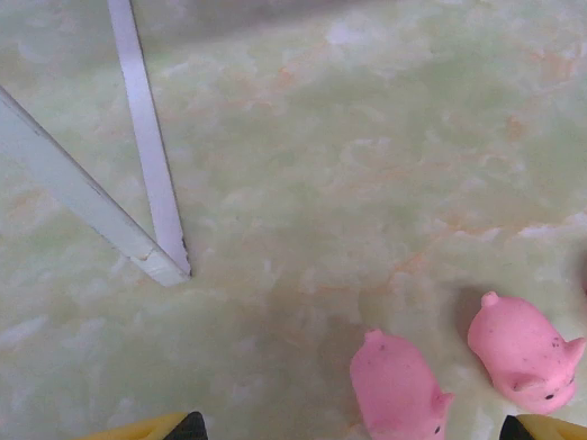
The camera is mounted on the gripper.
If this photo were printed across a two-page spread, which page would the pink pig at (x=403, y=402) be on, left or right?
Right.

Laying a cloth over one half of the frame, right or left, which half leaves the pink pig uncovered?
Left.

